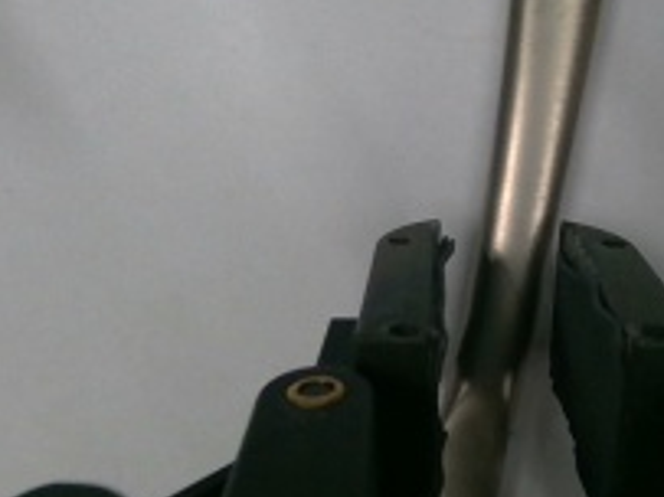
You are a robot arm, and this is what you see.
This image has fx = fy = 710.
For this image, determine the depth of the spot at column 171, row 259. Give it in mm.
123 millimetres

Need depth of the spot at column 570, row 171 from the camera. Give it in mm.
109 millimetres

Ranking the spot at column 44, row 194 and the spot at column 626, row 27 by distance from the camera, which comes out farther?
the spot at column 44, row 194

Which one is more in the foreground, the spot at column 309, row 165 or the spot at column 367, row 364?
the spot at column 367, row 364

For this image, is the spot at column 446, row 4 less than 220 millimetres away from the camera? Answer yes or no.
yes

